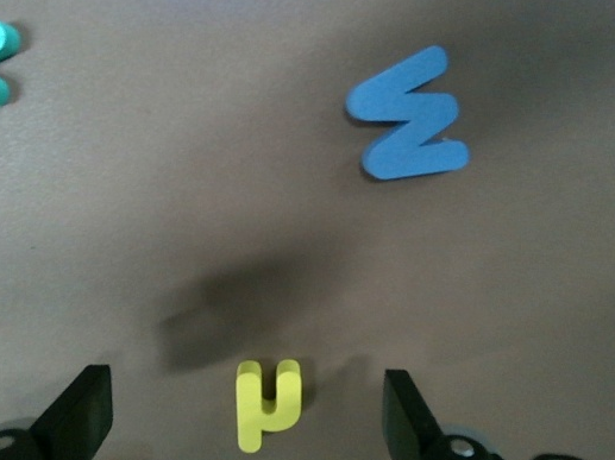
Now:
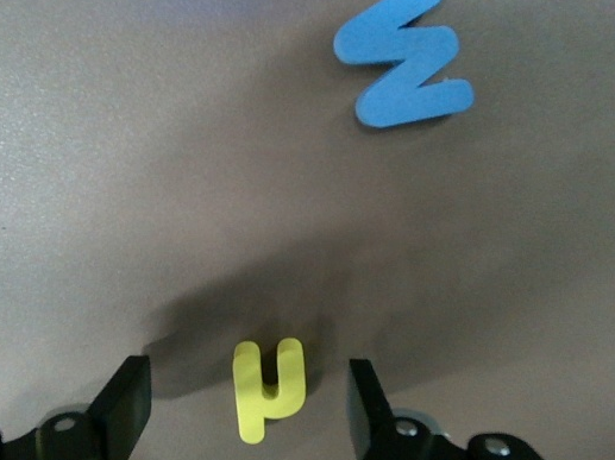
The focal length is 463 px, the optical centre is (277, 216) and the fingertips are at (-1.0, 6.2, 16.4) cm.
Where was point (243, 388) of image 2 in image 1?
[244, 403]
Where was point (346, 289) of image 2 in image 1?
[343, 318]
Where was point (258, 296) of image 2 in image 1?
[262, 320]
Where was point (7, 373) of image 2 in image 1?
[27, 377]
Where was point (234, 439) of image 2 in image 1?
[234, 447]
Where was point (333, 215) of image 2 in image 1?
[335, 252]
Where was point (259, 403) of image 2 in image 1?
[258, 417]
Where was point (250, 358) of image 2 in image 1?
[252, 376]
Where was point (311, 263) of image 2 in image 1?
[311, 294]
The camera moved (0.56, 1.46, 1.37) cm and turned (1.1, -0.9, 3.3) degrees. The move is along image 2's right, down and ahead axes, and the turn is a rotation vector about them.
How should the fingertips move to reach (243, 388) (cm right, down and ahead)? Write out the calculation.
Match in image 1: (244, 403)
Lens distortion: small
Corrected for the turn = (244, 403) rotated by (-1.1, 0.9, -3.3) degrees = (262, 415)
Shift in y = 415 − 388 = 27 px
Pixels from centre = 415 − 216 = 199 px
Depth = (focal length × move down − pixels from centre × move ahead) / shift = (463 × 1.46 − 199 × 1.37) / 27 = (675.98 − 272.63) / 27 = 403.35 / 27 = 14.9 cm
Right of the camera = (x − centre x) × depth / focal length = (243 − 277) × 14.9 / 463 = -1.1 cm
Down from the camera = (y − centre y) × depth / focal length = (388 − 216) × 14.9 / 463 = 5.5 cm
Offset = (right, down, depth) − fingertips = (-1.1, 5.5, 14.9) − (-1.0, 6.2, 16.4) = (-0.1, -0.7, -1.5) cm
Between the fingers? yes
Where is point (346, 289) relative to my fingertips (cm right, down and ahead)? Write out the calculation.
Match in image 1: (343, 318)
Lens distortion: small
Corrected for the turn = (343, 318) rotated by (-1.1, 0.9, -3.3) degrees = (357, 323)
Shift in y = 323 − 289 = 34 px
Pixels from centre = 323 − 216 = 107 px
Depth = (focal length × move down − pixels from centre × move ahead) / shift = (463 × 1.46 − 107 × 1.37) / 34 = (675.98 − 146.59) / 34 = 529.39 / 34 = 15.6 cm
Right of the camera = (x − centre x) × depth / focal length = (346 − 277) × 15.6 / 463 = 2.3 cm
Down from the camera = (y − centre y) × depth / focal length = (289 − 216) × 15.6 / 463 = 2.5 cm
Offset = (right, down, depth) − fingertips = (2.3, 2.5, 15.6) − (-1.0, 6.2, 16.4) = (3.3, -3.7, -0.8) cm
Between the fingers? no
